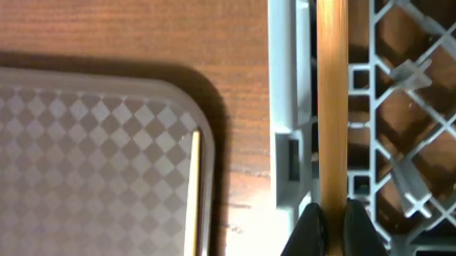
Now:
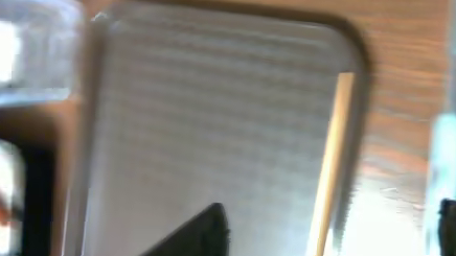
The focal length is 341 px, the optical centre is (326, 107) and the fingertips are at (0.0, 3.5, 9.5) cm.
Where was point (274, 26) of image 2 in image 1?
[109, 84]
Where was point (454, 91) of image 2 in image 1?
[279, 171]
